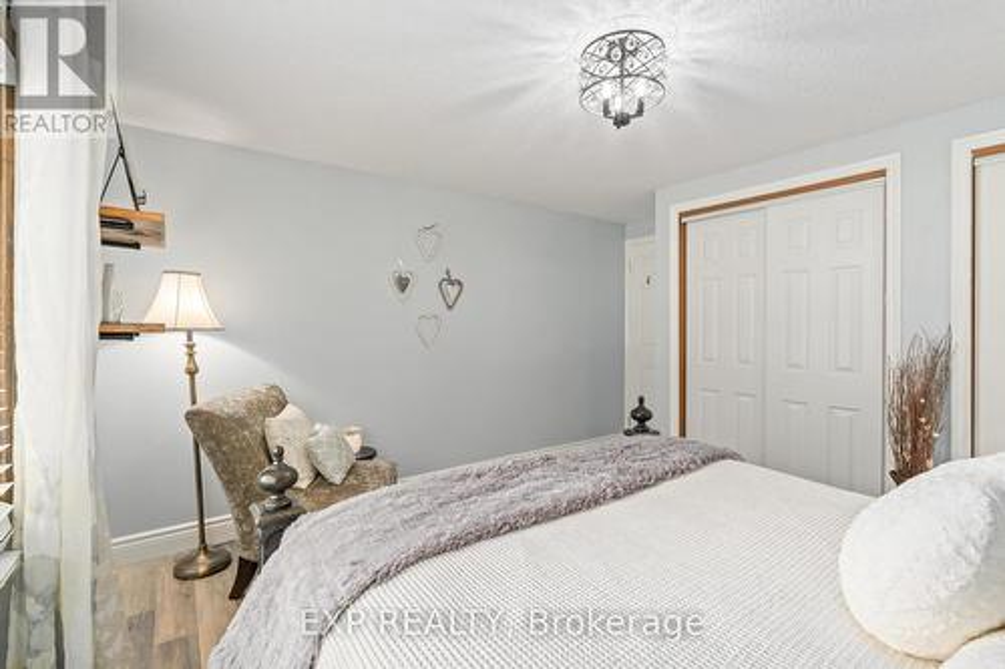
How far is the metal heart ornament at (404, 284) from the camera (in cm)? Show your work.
Edges: (402, 269), (402, 299)
Real span ~ 21.8 cm
Span in pixels = 299 - 269 = 30 px
Focal length ~ 490 px
Depth = focal length * real span / span in pixels = 490 * 21.8 / 30 = 356.1 cm
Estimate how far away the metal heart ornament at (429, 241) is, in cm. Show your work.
Edges: (429, 224), (429, 261)
Real span ~ 27.6 cm
Span in pixels = 261 - 224 = 37 px
Depth = focal length * real span / span in pixels = 490 * 27.6 / 37 = 365.5 cm
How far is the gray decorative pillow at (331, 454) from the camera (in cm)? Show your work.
Edges: (331, 426), (331, 484)
Real span ~ 28.8 cm
Span in pixels = 484 - 426 = 58 px
Depth = focal length * real span / span in pixels = 490 * 28.8 / 58 = 243.3 cm
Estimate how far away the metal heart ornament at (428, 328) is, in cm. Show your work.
Edges: (428, 313), (428, 347)
Real span ~ 25.5 cm
Span in pixels = 347 - 313 = 34 px
Depth = focal length * real span / span in pixels = 490 * 25.5 / 34 = 367.5 cm
